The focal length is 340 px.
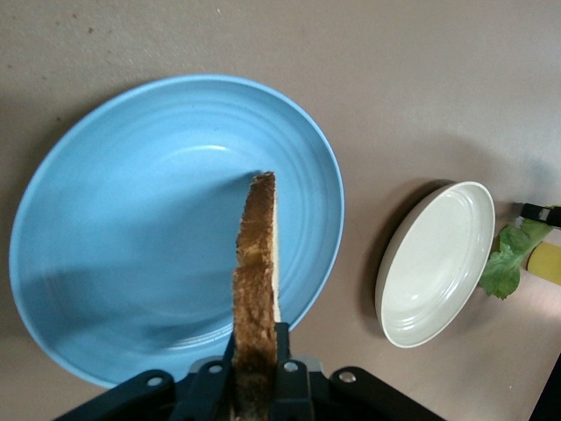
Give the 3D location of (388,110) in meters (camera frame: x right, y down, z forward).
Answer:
(0.090, -0.088, 0.290)

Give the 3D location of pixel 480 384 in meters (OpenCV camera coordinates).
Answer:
(0.406, 0.350, 0.691)

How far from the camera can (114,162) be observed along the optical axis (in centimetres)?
17.7

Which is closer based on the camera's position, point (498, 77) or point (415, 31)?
point (415, 31)

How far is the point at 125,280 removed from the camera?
0.20m

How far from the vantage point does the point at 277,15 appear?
0.688ft

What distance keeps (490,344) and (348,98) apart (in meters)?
0.62

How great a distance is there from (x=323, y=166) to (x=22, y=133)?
0.17 m

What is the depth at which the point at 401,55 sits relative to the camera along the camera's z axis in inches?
10.96

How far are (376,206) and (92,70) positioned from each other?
24.8 cm

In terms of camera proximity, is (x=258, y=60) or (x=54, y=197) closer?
(x=54, y=197)

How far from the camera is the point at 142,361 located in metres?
0.21

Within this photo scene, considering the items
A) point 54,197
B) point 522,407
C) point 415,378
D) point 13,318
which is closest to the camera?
point 54,197

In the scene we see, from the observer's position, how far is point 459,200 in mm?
386

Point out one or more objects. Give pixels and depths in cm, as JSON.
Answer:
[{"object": "blue plate", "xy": [132, 220], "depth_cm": 19.4}, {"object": "ruffled green lettuce leaf", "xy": [507, 264], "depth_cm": 49.8}, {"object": "cream-white plate", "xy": [436, 264], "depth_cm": 41.3}]

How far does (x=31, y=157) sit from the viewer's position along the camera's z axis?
0.16 meters

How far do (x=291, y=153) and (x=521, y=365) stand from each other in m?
0.94

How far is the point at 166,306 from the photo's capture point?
222 millimetres
